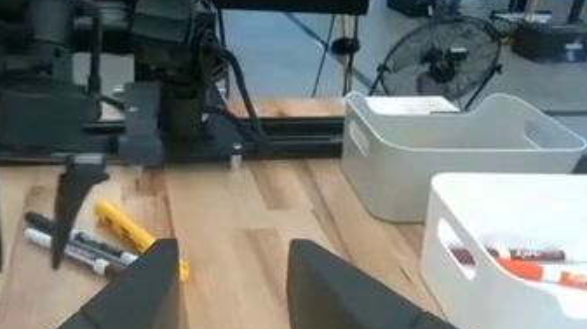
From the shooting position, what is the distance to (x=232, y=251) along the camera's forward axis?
481 mm

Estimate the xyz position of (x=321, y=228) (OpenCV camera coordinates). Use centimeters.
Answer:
(2.3, 5.9, 52.9)

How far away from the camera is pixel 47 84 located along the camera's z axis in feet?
1.05

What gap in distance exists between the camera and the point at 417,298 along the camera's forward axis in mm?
461

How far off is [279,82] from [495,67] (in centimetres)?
100.9

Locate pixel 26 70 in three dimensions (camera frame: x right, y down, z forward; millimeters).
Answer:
(-162, -58, 323)

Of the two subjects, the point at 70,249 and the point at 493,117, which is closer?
the point at 70,249

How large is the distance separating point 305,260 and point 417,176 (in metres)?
0.44

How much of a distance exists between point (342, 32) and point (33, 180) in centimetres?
89.0

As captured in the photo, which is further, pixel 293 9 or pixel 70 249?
pixel 293 9

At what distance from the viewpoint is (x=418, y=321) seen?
77 mm

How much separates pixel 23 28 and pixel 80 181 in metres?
0.10

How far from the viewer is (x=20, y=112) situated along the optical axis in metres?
0.30

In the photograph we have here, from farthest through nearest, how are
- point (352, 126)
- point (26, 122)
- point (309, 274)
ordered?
point (352, 126)
point (26, 122)
point (309, 274)

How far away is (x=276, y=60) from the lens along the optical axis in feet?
10.79

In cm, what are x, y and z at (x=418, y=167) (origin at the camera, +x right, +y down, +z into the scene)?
(10.4, 0.3, 51.7)

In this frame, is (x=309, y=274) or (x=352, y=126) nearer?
(x=309, y=274)

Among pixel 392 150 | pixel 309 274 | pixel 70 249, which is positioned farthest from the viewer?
pixel 392 150

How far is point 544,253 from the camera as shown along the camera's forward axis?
1.669ft

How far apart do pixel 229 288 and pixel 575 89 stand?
361.6cm

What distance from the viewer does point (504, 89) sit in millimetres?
3486

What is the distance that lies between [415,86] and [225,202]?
8.237 ft

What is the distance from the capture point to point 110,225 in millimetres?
478
